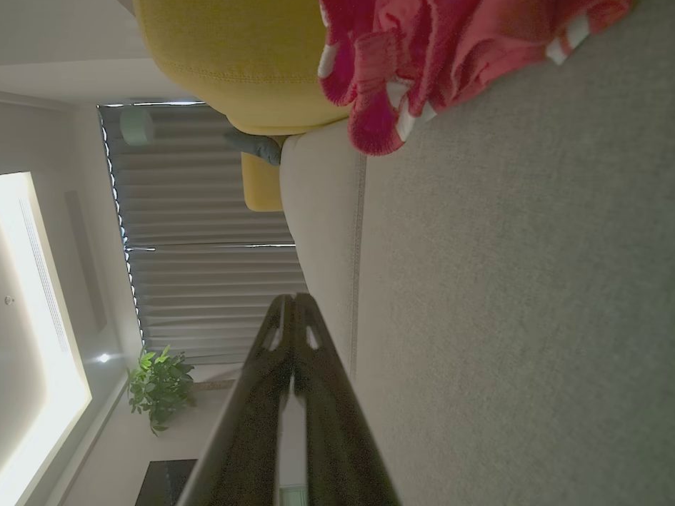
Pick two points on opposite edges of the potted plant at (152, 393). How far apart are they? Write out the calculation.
Actual size ≈ 71.5 cm
Opposite edges: (132, 411), (187, 364)
Size in pixels = √((187 - 132)² + (411 - 364)²) = 72 px
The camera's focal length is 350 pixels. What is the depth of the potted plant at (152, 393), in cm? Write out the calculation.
Distance = focal length × actual size / size in pixels = 350 × 71.5 / 72 = 347.6 cm
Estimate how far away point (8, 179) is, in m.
2.64
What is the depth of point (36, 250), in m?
2.89
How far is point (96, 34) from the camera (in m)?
1.55
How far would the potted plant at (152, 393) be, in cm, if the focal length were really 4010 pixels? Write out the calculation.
Distance = focal length × actual size / size in pixels = 4010 × 71.5 / 72 = 3982.2 cm
